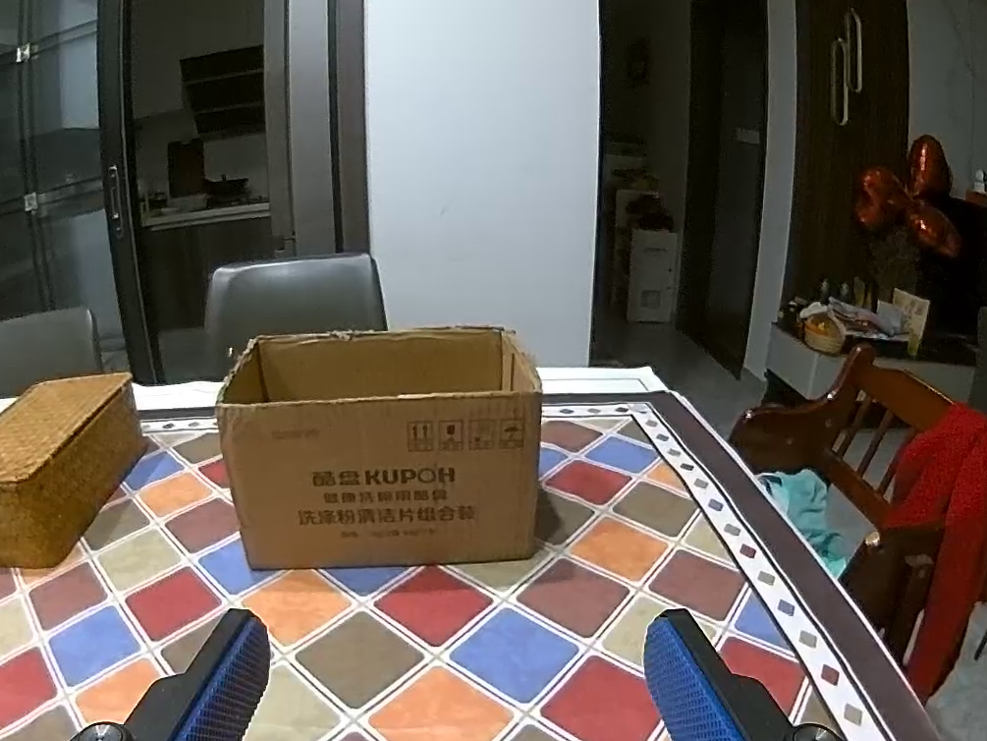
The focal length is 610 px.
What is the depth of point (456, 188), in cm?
144.6
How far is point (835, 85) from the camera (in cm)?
183.6
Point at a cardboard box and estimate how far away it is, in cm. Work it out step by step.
Position in the image: (368, 448)
Edges: (224, 456), (538, 441)
Size in pixels = √((538 - 224)² + (456 - 441)²) = 314 px
Physical size ≈ 22.8 cm
Depth = focal length × physical size / size in pixels = 610 × 22.8 / 314 = 44.3 cm
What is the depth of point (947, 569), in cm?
54.0
